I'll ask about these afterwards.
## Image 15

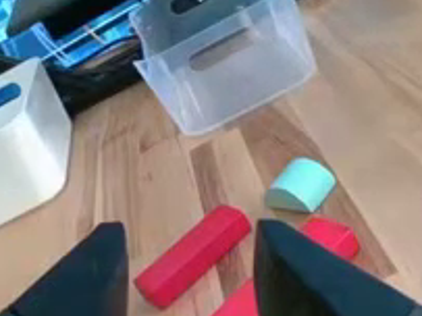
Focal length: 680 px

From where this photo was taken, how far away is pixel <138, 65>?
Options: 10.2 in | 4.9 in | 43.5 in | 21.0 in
21.0 in
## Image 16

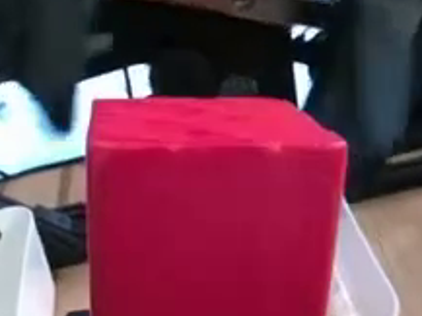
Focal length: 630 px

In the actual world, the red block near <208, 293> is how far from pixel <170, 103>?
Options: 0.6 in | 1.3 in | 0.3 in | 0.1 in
1.3 in
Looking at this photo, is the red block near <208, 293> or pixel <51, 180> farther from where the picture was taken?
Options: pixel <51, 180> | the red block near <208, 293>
pixel <51, 180>
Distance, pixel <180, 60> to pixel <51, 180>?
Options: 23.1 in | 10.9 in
23.1 in
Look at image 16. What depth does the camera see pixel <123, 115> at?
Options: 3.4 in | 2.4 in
3.4 in
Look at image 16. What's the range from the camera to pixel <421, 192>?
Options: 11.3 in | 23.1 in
23.1 in
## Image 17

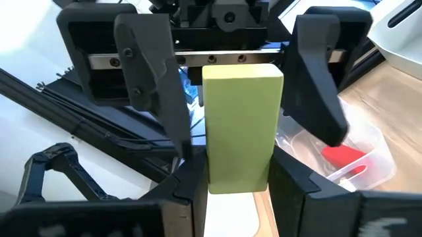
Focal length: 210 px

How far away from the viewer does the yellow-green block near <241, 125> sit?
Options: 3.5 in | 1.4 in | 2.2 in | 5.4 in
3.5 in
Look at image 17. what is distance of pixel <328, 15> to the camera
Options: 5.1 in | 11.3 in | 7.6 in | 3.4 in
5.1 in
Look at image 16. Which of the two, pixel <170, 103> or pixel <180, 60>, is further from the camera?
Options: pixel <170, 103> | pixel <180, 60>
pixel <180, 60>
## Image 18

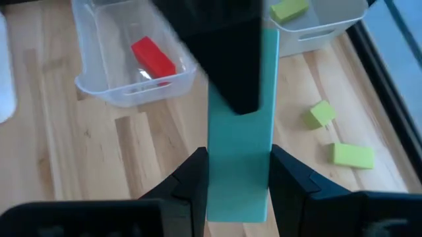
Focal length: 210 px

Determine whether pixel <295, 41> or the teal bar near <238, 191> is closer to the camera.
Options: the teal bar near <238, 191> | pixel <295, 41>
the teal bar near <238, 191>
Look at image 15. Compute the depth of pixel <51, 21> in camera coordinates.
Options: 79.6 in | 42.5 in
42.5 in
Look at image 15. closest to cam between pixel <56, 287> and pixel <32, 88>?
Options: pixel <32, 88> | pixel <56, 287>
pixel <56, 287>
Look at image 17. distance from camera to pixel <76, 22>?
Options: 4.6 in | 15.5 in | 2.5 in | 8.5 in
4.6 in
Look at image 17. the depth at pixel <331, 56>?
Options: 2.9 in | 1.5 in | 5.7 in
5.7 in
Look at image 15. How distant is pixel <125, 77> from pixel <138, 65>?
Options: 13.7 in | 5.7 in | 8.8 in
8.8 in
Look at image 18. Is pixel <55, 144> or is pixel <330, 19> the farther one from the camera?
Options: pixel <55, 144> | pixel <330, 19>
pixel <330, 19>
